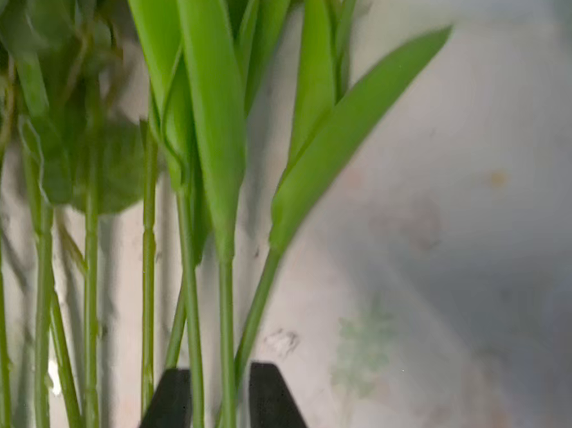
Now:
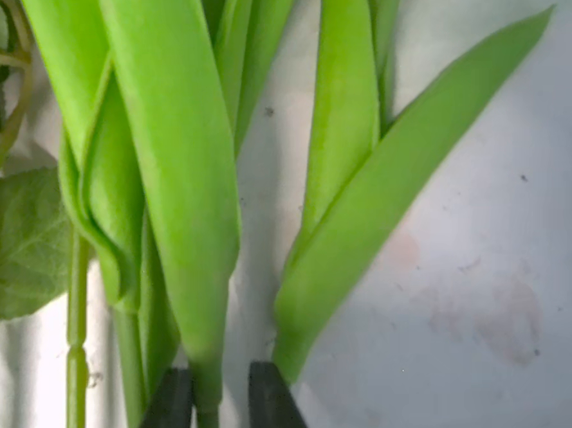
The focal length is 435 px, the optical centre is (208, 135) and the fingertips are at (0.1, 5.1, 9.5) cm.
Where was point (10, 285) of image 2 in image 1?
[107, 193]
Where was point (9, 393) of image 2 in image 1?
[103, 266]
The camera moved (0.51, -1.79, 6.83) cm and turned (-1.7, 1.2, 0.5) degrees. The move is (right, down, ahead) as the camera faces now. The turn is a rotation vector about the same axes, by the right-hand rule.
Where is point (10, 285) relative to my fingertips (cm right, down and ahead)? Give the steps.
Match in image 1: (107, 193)
Lens distortion: small
Corrected for the turn = (107, 193) rotated by (1.7, -1.2, -0.5) degrees = (98, 181)
Parallax in y = 181 - 285 = -104 px
Pixels from centre = 181 - 135 = 46 px
Depth = (focal length * move down - pixels from centre * move ahead) / parallax = (435 * (-1.79) - 46 * 6.83) / (-104) = (-778.65 - 314.18) / (-104) = -1092.83 / (-104) = 10.5 cm
Right of the camera ≈ -4.8 cm
Down from the camera ≈ 3.4 cm
From the fingertips = (right, down, depth) - fingertips = (-4.8, 3.4, 10.5) - (0.1, 5.1, 9.5) = (-4.9, -1.7, 1.0) cm
Between the fingers? no
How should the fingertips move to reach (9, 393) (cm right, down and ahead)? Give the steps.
Match in image 1: (103, 266)
Lens distortion: small
Corrected for the turn = (103, 266) rotated by (1.7, -1.2, -0.5) degrees = (95, 254)
Parallax in y = 254 - 393 = -139 px
Pixels from centre = 254 - 135 = 119 px
Depth = (focal length * move down - pixels from centre * move ahead) / parallax = (435 * (-1.79) - 119 * 6.83) / (-139) = (-778.65 - 812.77) / (-139) = -1591.42 / (-139) = 11.4 cm
Right of the camera ≈ -5.2 cm
Down from the camera ≈ 6.3 cm
From the fingertips = (right, down, depth) - fingertips = (-5.2, 6.3, 11.4) - (0.1, 5.1, 9.5) = (-5.3, 1.2, 1.9) cm
Between the fingers? no
